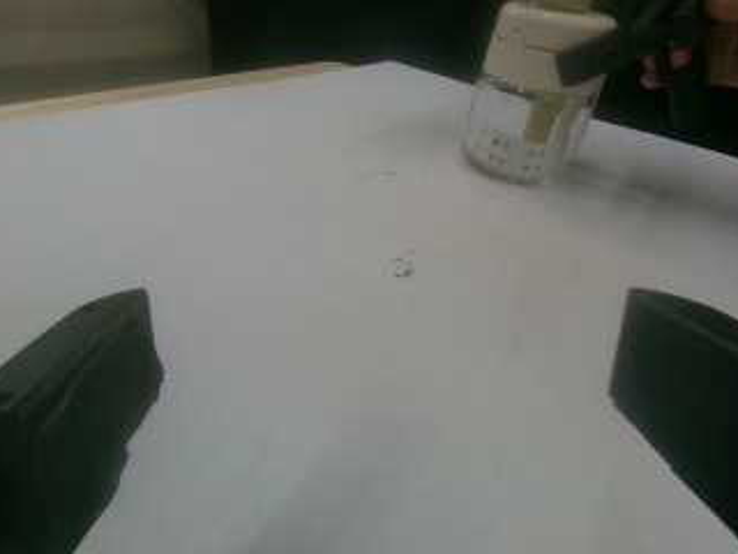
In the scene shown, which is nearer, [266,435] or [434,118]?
[266,435]

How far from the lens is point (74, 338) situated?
0.224 feet

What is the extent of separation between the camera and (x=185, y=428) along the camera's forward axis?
0.161 m

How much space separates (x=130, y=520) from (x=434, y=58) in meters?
0.801

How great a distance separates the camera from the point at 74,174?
29.3cm

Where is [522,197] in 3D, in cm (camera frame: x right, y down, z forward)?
(10.9, -5.7, 36.9)

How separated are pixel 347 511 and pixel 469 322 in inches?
4.45

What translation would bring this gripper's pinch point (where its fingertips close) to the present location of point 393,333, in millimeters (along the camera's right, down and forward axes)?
(8, 18, 107)

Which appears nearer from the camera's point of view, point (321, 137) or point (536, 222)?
point (536, 222)

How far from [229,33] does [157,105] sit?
0.862 m

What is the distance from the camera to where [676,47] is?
35.4cm

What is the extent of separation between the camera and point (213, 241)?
0.840ft

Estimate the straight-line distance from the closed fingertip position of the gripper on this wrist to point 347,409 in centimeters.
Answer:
8.0

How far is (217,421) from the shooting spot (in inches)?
6.53

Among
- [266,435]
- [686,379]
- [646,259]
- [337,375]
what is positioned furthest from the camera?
[646,259]

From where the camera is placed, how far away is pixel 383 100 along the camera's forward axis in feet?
1.731

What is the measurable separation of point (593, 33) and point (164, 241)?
29.0 centimetres

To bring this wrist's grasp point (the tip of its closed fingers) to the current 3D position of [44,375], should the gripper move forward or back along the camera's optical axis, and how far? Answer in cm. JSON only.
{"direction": "back", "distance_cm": 5.3}

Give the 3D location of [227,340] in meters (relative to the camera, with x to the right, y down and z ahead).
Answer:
(-0.058, 0.026, 0.198)

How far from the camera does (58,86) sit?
4.481 feet

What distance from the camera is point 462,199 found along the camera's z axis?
35.0 cm

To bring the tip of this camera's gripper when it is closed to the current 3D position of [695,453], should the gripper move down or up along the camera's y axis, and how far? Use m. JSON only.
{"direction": "down", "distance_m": 0.021}

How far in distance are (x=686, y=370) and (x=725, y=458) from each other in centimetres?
1.3

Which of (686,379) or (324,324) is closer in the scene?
(686,379)

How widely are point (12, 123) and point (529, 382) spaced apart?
380 millimetres

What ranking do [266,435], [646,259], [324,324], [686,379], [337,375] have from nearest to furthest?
[686,379]
[266,435]
[337,375]
[324,324]
[646,259]

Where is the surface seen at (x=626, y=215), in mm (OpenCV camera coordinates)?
(183, -44, 372)
